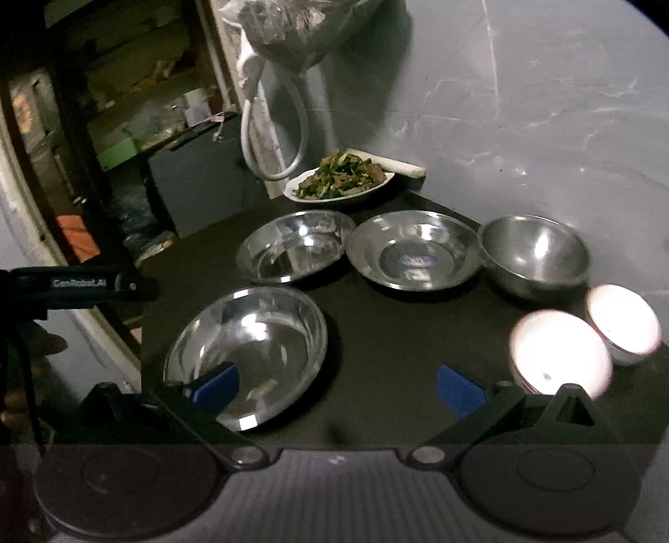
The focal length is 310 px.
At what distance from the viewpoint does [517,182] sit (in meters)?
0.315

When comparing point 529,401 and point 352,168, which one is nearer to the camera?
point 529,401

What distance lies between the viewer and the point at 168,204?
1.043 metres

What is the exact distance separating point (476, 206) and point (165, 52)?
2029 mm

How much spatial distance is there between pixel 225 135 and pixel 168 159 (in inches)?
9.18

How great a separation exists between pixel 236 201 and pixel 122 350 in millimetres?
721

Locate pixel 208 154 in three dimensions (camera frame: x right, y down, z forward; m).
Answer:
(-0.482, -0.489, 1.002)

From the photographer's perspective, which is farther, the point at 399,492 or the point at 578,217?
the point at 578,217

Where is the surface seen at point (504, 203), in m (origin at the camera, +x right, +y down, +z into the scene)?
(0.214, -0.107, 0.349)

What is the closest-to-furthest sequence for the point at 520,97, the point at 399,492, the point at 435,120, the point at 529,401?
the point at 399,492 < the point at 529,401 < the point at 520,97 < the point at 435,120

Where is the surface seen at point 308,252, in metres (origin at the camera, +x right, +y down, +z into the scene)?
(-0.041, -0.046, 0.423)

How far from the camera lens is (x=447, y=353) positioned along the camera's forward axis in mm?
257

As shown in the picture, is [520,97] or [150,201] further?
[150,201]

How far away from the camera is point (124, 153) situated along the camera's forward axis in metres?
1.422

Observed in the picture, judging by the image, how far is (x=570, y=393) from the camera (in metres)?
0.073

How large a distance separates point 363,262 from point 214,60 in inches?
73.24

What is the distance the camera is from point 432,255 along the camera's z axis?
0.364 meters

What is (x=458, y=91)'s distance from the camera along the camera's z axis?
31.9cm

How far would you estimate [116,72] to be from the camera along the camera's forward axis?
3.896 feet

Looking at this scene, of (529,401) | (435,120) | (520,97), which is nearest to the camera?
(529,401)

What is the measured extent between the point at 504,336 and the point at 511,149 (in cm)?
21.8

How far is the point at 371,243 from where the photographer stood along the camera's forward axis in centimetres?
38.4

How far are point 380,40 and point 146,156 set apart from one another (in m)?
1.704
